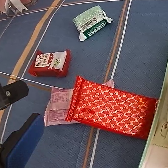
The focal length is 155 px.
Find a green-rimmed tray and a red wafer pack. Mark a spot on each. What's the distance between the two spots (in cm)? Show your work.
Green-rimmed tray: pixel (141, 163), depth: about 14.6 cm
Red wafer pack: pixel (114, 110), depth: about 18.7 cm
Offset in the image plane: about 6.0 cm
Depth offset = 18.7 - 14.6 = 4.1 cm
Total distance = sqrt(offset in the image plane^2 + depth offset^2) = sqrt(6.0^2 + 4.1^2) = 7.3 cm
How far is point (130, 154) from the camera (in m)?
0.177
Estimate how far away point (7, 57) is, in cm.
35.9
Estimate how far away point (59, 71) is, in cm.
25.5
